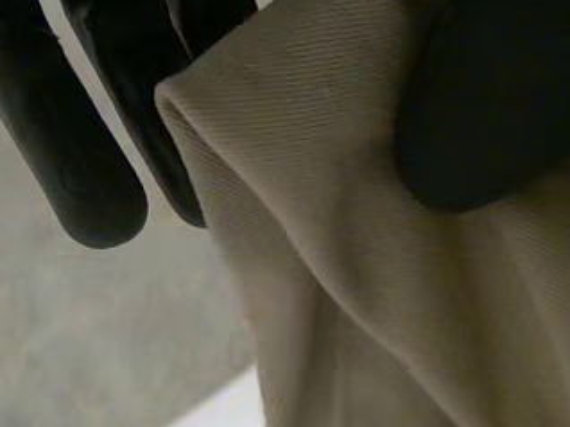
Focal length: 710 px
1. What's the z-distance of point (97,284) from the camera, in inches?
23.2
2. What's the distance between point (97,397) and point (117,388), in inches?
0.7
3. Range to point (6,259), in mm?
576
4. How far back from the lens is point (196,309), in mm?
603
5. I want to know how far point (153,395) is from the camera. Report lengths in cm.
61.3
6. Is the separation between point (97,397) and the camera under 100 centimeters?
yes
